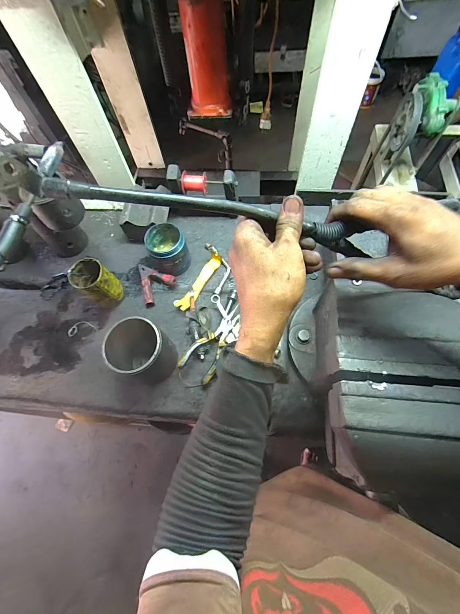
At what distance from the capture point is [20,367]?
2.104ft

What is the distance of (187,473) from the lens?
0.244 metres

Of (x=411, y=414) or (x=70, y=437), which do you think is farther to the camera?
(x=70, y=437)

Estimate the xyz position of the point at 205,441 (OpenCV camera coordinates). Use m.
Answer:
(-0.023, 0.124, 0.249)

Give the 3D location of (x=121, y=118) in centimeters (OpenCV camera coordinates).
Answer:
(-40.6, -70.8, 101.7)

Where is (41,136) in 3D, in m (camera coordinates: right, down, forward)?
(-1.309, -1.183, 1.882)

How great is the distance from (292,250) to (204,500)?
231 mm

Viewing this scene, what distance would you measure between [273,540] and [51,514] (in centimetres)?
140.1

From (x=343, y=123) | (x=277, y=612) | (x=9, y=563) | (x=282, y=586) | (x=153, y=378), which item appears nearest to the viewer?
(x=277, y=612)

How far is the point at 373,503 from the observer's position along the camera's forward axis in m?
0.377

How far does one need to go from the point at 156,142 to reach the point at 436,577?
52.50 inches

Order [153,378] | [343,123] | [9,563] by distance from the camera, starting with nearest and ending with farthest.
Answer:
[153,378], [343,123], [9,563]

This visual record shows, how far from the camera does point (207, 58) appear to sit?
684 mm

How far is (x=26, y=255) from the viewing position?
75.2 centimetres

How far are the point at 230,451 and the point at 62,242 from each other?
0.688 m

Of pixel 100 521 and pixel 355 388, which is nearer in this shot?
pixel 355 388

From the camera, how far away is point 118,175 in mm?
876

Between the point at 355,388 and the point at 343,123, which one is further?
the point at 343,123

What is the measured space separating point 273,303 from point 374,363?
164 mm

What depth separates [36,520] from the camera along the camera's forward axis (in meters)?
1.206

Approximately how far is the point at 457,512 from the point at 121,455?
1502 mm

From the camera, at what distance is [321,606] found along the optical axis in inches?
9.22

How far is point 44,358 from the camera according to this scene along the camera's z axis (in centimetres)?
65.0
